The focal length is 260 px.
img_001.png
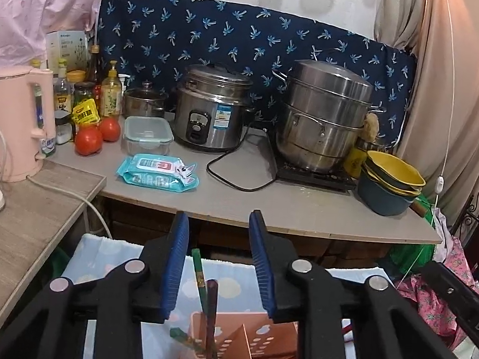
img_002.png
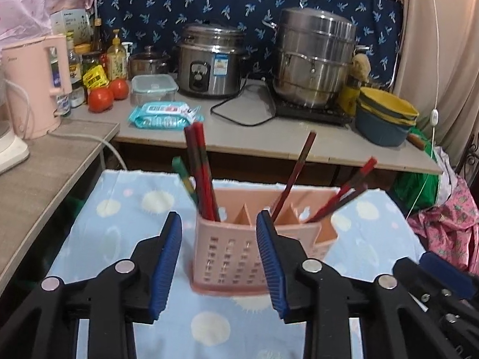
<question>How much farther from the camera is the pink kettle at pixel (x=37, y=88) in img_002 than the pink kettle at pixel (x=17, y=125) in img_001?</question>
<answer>2.9 in</answer>
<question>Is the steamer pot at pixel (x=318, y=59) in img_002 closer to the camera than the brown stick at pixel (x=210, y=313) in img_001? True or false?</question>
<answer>false</answer>
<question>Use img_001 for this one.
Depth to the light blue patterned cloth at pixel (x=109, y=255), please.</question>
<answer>16.0 in</answer>
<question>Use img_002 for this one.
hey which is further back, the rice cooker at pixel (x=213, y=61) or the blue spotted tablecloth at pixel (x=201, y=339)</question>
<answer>the rice cooker</answer>
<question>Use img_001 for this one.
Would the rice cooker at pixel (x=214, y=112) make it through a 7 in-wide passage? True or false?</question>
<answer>false</answer>
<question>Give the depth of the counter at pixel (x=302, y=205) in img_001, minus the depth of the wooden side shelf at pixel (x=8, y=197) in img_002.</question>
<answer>12.5 in</answer>
